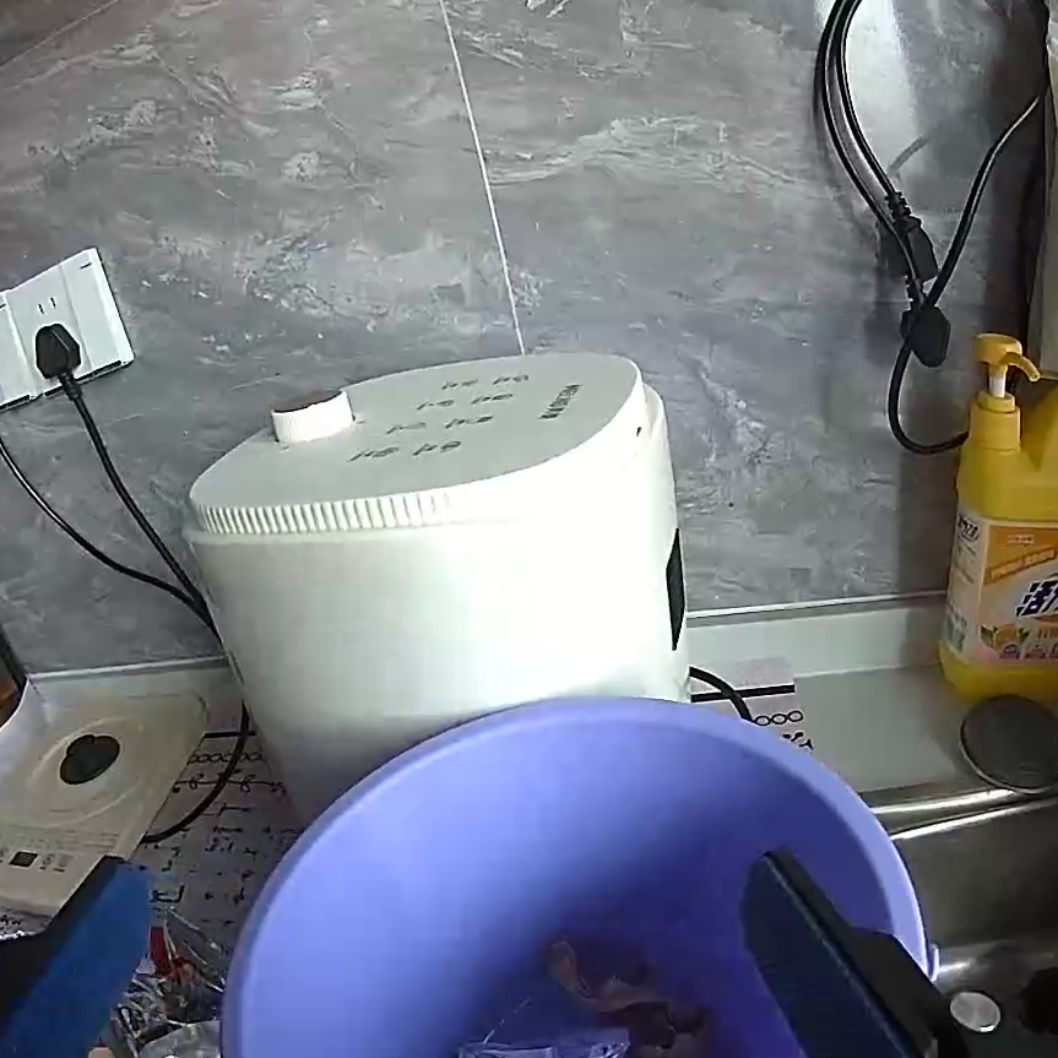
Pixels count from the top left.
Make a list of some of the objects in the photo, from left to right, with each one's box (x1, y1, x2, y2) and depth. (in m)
black power cord: [34, 324, 210, 624], 0.451 m
white air fryer: [188, 353, 687, 819], 0.250 m

